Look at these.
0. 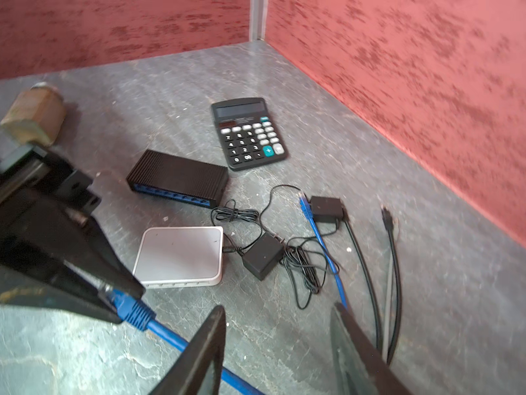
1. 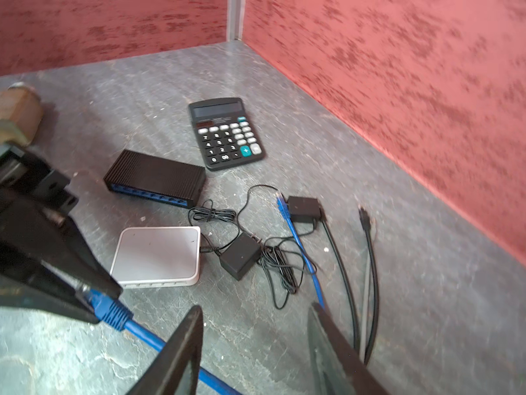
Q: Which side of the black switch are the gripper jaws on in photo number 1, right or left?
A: Right.
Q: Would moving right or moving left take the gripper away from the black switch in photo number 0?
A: Right.
